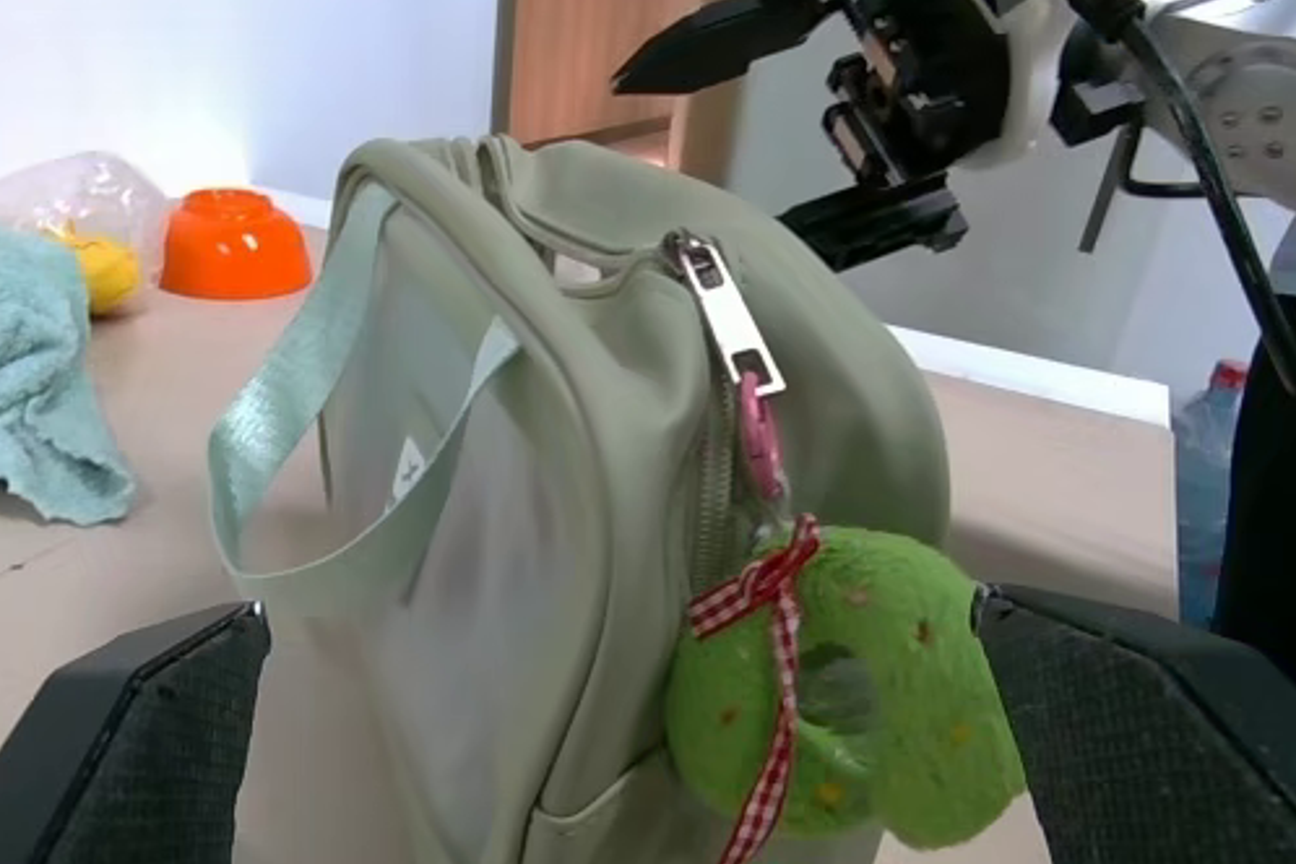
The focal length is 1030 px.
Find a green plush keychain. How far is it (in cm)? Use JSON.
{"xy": [831, 698], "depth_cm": 17.0}
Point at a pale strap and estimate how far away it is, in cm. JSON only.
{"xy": [277, 407], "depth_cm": 26.6}
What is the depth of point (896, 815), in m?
0.16
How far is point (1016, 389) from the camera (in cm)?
64.5
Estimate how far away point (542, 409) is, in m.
0.17
